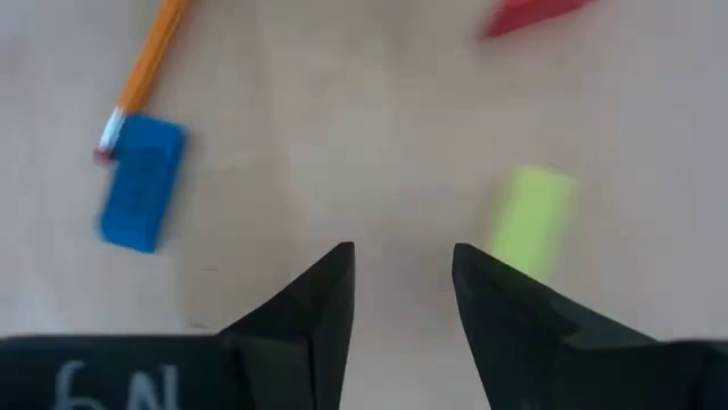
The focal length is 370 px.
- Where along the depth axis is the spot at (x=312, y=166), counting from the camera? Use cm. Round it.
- 14 centimetres.
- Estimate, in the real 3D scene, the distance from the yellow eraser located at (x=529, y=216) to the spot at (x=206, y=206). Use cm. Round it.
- ~12 centimetres
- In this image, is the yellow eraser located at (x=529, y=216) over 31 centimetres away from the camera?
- No.
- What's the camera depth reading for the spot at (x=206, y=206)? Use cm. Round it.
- Its depth is about 14 centimetres.
